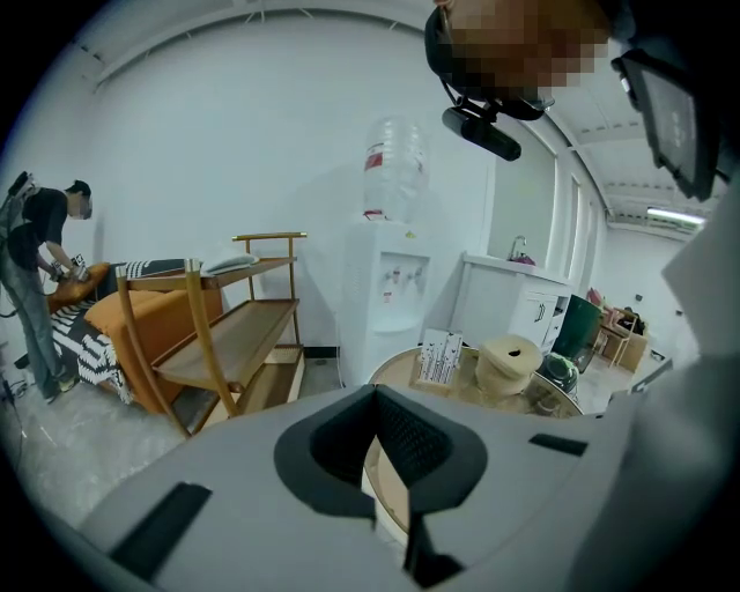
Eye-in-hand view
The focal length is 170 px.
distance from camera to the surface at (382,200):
611 mm
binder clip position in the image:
no binder clip in view
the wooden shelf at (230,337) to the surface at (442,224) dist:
1232 mm
